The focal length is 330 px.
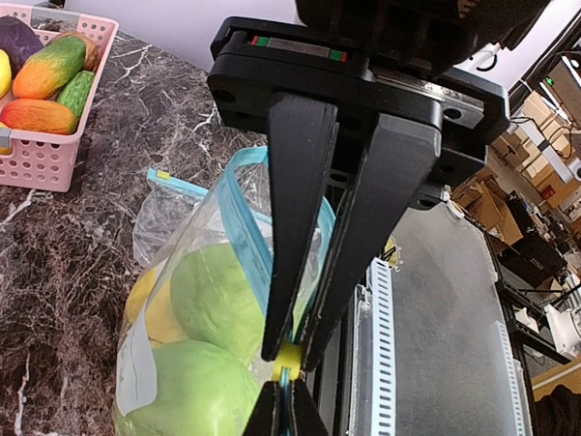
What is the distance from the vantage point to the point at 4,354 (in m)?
0.172

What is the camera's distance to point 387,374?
1.177 ft

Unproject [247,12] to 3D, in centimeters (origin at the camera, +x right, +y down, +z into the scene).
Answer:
(-7.9, -39.7, 55.2)

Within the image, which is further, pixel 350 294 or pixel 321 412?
pixel 321 412

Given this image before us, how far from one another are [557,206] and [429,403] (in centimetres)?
561.2

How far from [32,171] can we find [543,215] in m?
4.429

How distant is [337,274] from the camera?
0.087 metres

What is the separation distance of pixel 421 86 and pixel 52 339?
0.289 meters

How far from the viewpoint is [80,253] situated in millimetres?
262

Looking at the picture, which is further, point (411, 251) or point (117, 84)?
point (411, 251)

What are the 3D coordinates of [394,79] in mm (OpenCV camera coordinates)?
(31, -41, 90)

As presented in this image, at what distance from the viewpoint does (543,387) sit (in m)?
1.589

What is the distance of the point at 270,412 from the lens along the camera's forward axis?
72mm

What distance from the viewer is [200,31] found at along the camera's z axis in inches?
22.97

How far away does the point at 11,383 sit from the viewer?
0.536ft

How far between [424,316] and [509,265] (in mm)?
3353

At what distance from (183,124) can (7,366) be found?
1.255 ft

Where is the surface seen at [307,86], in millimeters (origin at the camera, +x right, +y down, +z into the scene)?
(5, -36, 87)

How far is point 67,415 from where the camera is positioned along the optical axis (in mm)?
176

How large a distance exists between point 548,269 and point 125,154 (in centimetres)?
415.9

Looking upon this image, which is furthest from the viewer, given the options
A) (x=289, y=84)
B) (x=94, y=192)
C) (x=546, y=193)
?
(x=546, y=193)

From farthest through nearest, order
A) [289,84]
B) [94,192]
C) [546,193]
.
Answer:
[546,193] > [94,192] > [289,84]

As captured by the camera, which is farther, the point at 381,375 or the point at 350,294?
the point at 381,375
